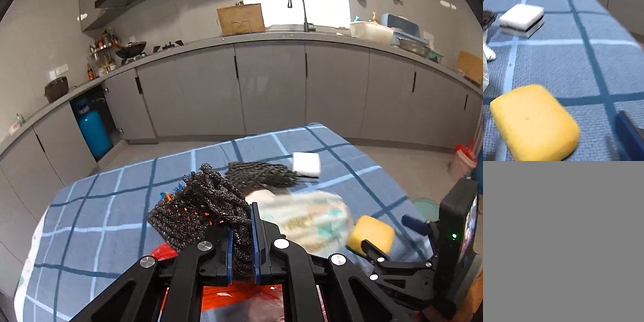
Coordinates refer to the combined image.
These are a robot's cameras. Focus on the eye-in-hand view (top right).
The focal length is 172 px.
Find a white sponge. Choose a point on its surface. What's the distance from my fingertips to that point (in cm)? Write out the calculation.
Where the fingertips would meet: pixel (550, 112), depth ≈ 12.9 cm
White sponge: pixel (522, 16), depth ≈ 25.7 cm
Forward = object depth - fingertip depth = 25.7 - 12.9 = 12.8 cm
Right of the fingertips ≈ -4.2 cm
Down from the fingertips ≈ -11.3 cm
Straight-line distance = √(forward² + right² + down²) = √(12.8² + (-4.2)² + (-11.3)²) = 17.6 cm
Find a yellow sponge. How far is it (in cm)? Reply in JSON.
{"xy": [534, 127], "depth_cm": 12.1}
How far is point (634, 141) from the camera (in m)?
0.081
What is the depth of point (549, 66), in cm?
21.3
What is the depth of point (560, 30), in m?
0.277
